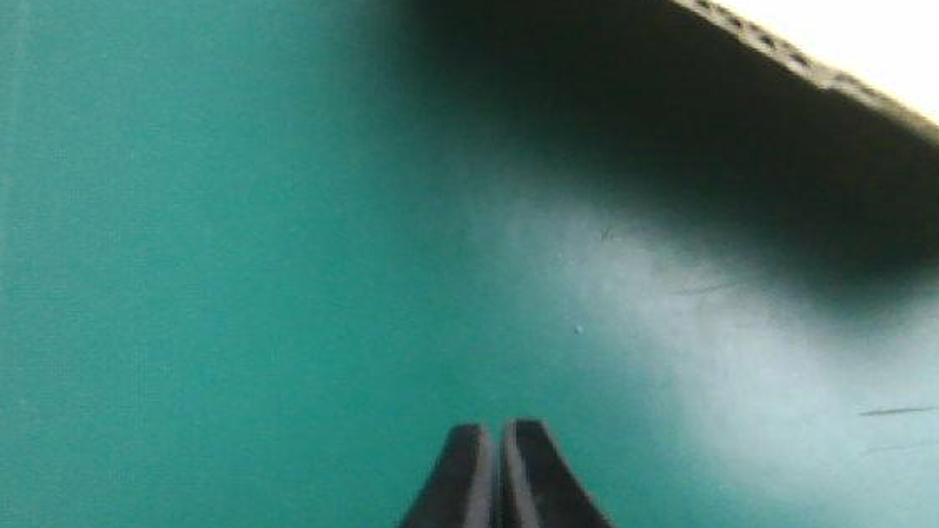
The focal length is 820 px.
The forward offset of the box at 896,9 from the gripper's fingertips along the gripper's pointing direction is 8 cm.
The lateral offset of the box at 896,9 from the gripper fingertips is 8 cm to the right.
